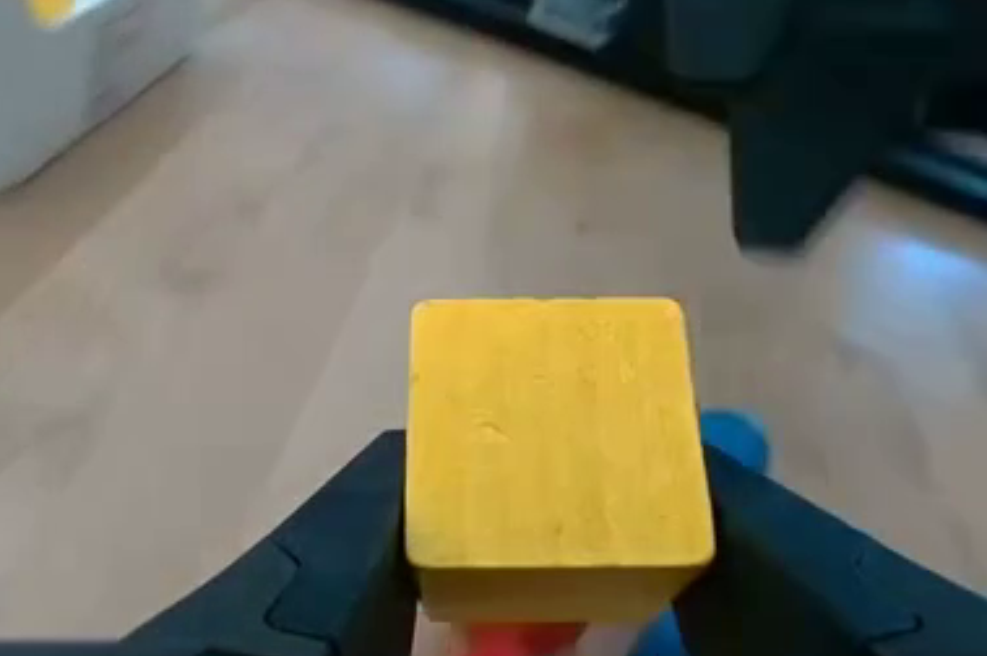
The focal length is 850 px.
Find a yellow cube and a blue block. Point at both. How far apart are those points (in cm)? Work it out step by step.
Yellow cube: pixel (558, 498), depth ≈ 8.0 cm
Blue block: pixel (748, 438), depth ≈ 26.8 cm
Gap across the image ≈ 8.5 cm
Depth gap = 26.8 - 8.0 = 18.8 cm
Total distance = √(gap across the image² + depth gap²) = √(8.5² + 18.8²) = 20.6 cm
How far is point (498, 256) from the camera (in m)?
0.36
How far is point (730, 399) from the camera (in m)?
0.33
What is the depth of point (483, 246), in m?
0.36
